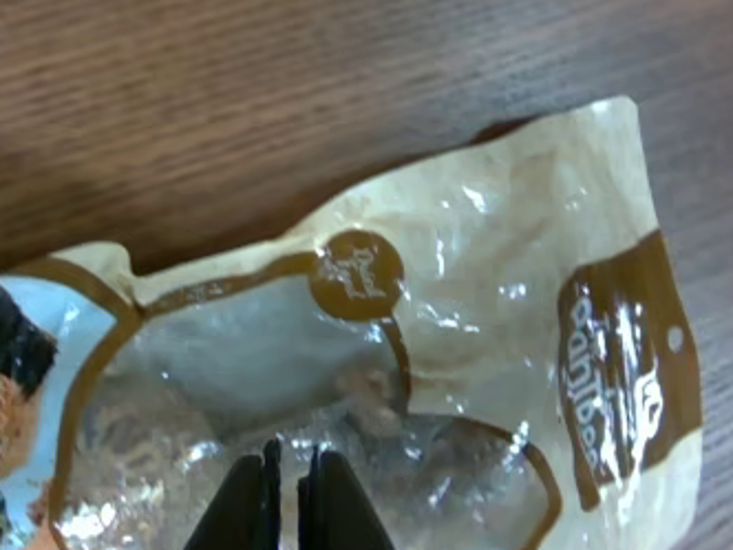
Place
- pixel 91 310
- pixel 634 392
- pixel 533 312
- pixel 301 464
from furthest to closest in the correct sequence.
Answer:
pixel 634 392
pixel 533 312
pixel 301 464
pixel 91 310

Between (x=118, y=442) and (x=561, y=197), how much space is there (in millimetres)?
130

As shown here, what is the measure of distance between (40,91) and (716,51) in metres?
0.206

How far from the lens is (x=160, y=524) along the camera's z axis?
15.4cm

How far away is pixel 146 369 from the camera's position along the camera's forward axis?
0.158m

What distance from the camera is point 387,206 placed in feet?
0.593

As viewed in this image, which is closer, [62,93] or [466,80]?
[62,93]

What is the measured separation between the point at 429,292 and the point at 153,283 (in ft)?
0.222

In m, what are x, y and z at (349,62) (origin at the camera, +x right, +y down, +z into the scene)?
(-0.005, -0.056, 0.187)

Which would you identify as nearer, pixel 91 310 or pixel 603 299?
pixel 91 310

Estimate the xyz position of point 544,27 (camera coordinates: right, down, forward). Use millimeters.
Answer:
(51, -72, 210)

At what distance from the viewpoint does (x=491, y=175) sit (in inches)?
7.62

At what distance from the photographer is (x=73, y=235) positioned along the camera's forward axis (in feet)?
0.543

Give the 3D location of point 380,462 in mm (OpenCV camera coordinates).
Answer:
(3, 46, 178)

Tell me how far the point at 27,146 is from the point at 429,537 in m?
0.138

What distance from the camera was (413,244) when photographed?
181 millimetres

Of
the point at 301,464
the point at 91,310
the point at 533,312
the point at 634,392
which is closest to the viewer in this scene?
the point at 91,310

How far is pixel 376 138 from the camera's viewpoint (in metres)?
0.194

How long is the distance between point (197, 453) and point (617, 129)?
15.6cm

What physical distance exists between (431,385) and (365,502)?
4.11 inches

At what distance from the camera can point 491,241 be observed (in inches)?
7.44

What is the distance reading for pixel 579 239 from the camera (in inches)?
7.95
